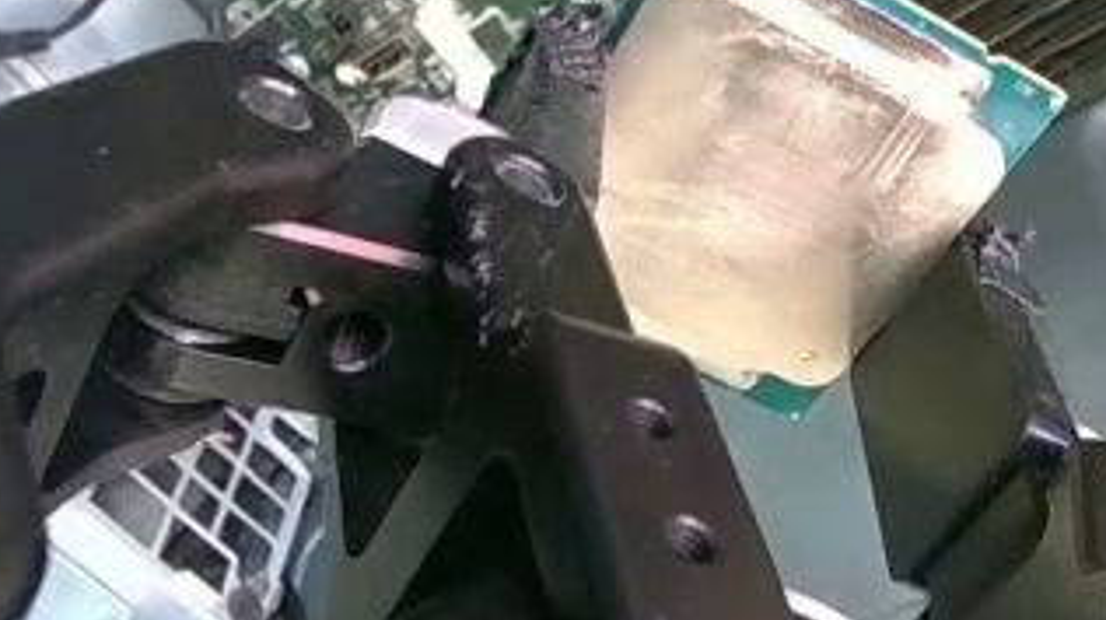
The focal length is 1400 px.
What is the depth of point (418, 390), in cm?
10.9
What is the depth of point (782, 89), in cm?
13.9
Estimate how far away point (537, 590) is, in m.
0.08
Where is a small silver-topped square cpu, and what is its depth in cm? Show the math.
Location: (799, 197)
Edges: (607, 70), (934, 260)
Apparent span = √((934 − 607)² + (260 − 70)²) = 378 px
Real span ≈ 4.1 cm
Depth = focal length × real span / apparent span = 1400 × 4.1 / 378 = 15.2 cm
